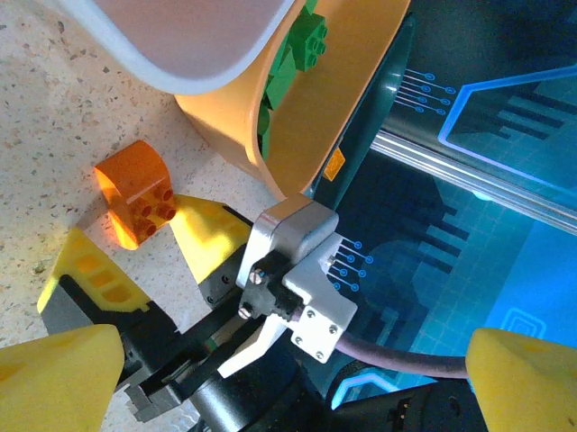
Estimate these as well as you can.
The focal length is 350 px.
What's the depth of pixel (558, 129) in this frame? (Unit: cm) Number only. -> 53.9
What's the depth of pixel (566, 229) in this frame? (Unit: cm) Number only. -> 74.9
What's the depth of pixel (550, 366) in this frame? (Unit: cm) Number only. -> 6.7
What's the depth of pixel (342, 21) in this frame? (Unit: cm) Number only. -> 32.0
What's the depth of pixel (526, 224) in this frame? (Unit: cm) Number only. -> 77.2
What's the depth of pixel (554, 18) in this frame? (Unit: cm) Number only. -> 38.3
